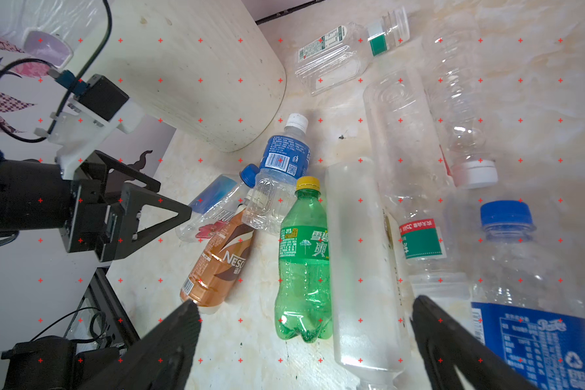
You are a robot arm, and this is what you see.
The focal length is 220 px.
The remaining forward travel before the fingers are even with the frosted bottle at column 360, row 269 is 8 centimeters.
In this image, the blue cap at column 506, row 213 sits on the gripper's right.
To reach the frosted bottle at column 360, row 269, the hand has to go right.
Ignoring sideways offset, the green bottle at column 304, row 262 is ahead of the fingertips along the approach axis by 10 centimeters.
